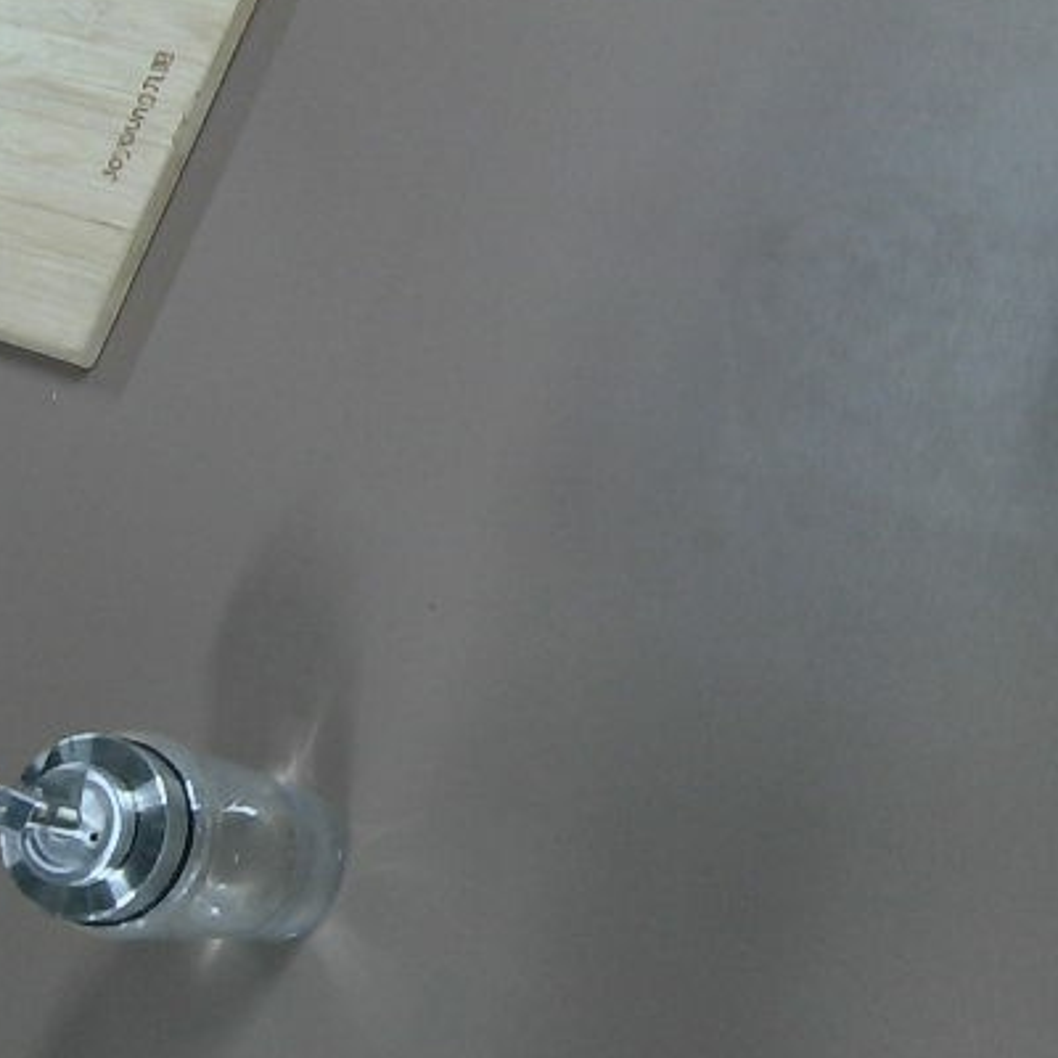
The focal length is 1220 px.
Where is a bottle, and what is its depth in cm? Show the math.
Position in the image: (170, 853)
Edge pixels: (132, 937), (173, 743)
Size in pixels = sqrt((173 - 132)^2 + (937 - 743)^2) = 198 px
Real size ≈ 5.6 cm
Distance = focal length * real size / size in pixels = 1220 * 5.6 / 198 = 34.5 cm
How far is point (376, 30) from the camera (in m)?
0.58
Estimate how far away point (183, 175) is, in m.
0.58
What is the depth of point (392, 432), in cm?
52.6
